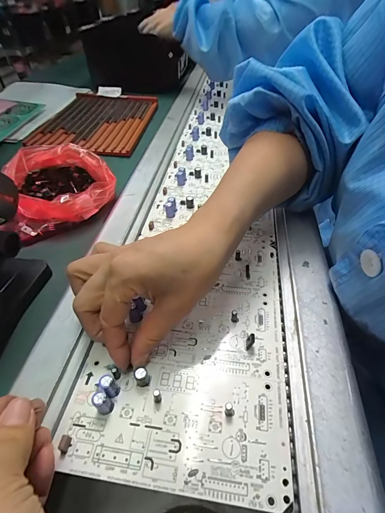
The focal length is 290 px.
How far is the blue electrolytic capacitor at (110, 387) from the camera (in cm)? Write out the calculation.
Opposite edges: (101, 377), (118, 395)
Real size ≈ 1.8 cm
Size in pixels = √((118 − 101)² + (395 − 377)²) = 25 px
Distance from the camera = focal length × real size / size in pixels = 290 × 1.8 / 25 = 20.9 cm
